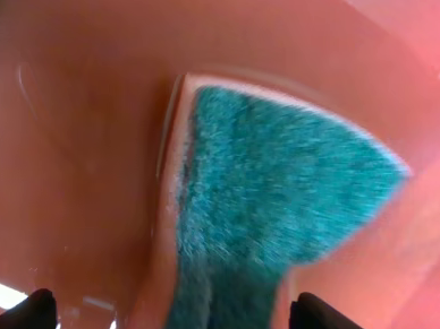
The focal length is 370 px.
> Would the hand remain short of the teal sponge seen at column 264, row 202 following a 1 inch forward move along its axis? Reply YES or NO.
NO
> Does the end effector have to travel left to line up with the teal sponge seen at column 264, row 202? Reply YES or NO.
NO
